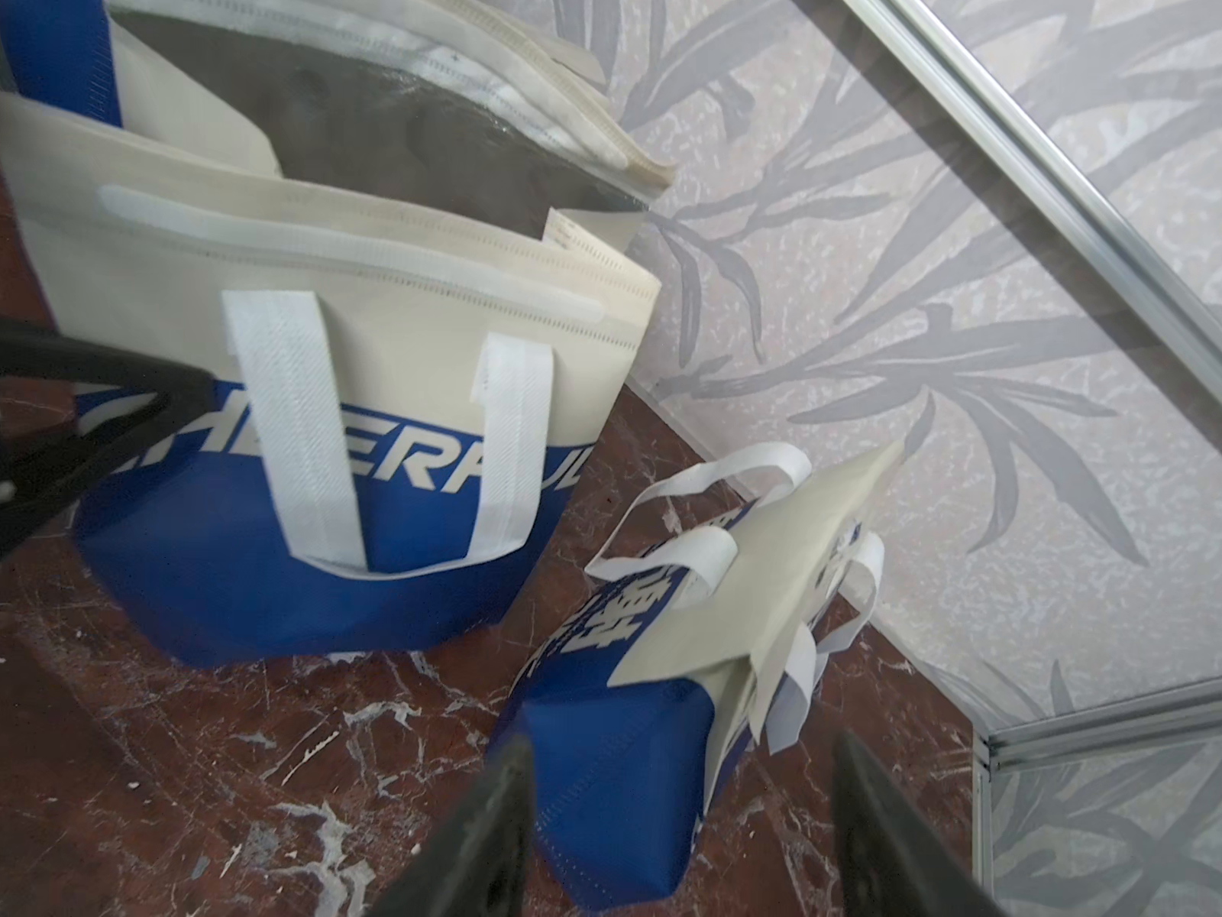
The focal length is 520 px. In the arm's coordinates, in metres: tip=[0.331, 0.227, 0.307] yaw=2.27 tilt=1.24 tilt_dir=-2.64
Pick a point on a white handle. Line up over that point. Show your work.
White handle: pixel (276, 322)
Spot straight below the gripper: (417, 882)
Offset right in the picture ≈ -0.122 m
Offset up in the picture ≈ 0.122 m
Picture right, in the arm's axes = (cos(yaw), sin(yaw)) = (cos(2.27), sin(2.27)) = (-0.644, 0.765)
Picture up, in the arm's axes = (-sin(yaw), cos(yaw)) = (-0.765, -0.644)
Move = offset right * picture right + offset up * picture up = -0.122 * (-0.644, 0.765) + 0.122 * (-0.765, -0.644) = (-0.015, -0.172) m
Target = tip + move = (0.331, 0.227) + (-0.015, -0.172) = (0.316, 0.055) m
Distance to move = sqrt((-0.015)^2 + (-0.172)^2) = 0.173 m
Already lined up (within 0.02 m)? 0.173 >= 0.02, so no
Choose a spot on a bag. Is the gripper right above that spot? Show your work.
Bag: pixel (418, 338)
Spot straight below the gripper: (417, 882)
Offset right in the picture ≈ -0.082 m
Offset up in the picture ≈ 0.136 m
Picture right, in the arm's axes = (cos(yaw), sin(yaw)) = (cos(2.27), sin(2.27)) = (-0.644, 0.765)
Picture up, in the arm's axes = (-sin(yaw), cos(yaw)) = (-0.765, -0.644)
Move = offset right * picture right + offset up * picture up = -0.082 * (-0.644, 0.765) + 0.136 * (-0.765, -0.644) = (-0.051, -0.150) m
Target = tip + move = (0.331, 0.227) + (-0.051, -0.150) = (0.280, 0.077) m
Distance to move = sqrt((-0.051)^2 + (-0.150)^2) = 0.158 m
Lined up (within 0.02 m)? 0.158 >= 0.02, so no
